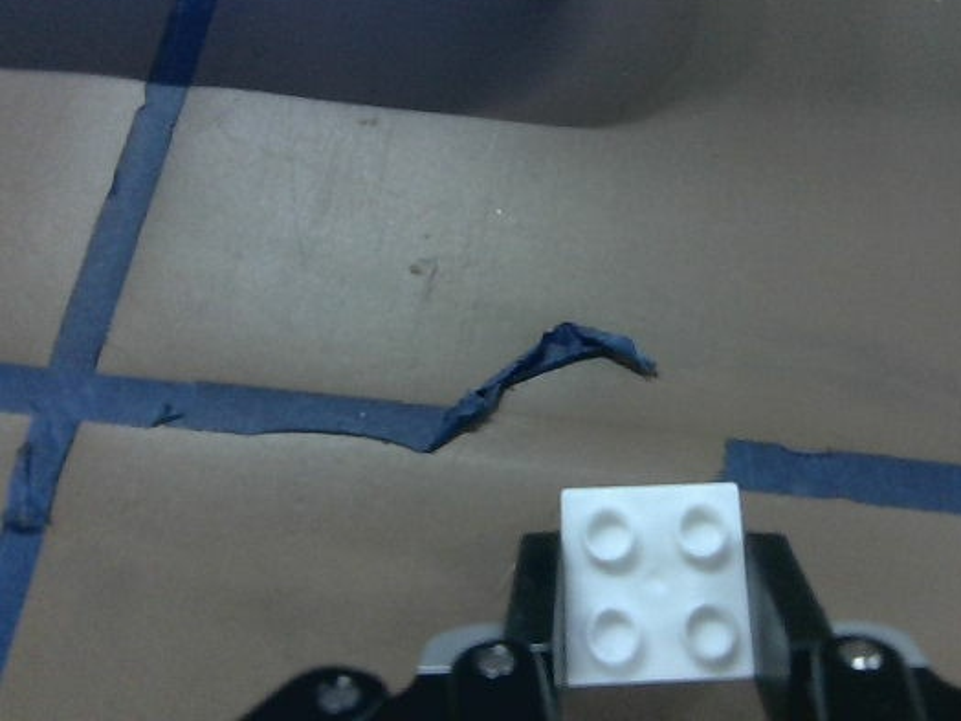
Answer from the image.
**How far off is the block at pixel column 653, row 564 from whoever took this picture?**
145 millimeters.

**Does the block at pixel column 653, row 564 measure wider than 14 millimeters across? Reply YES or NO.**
YES.

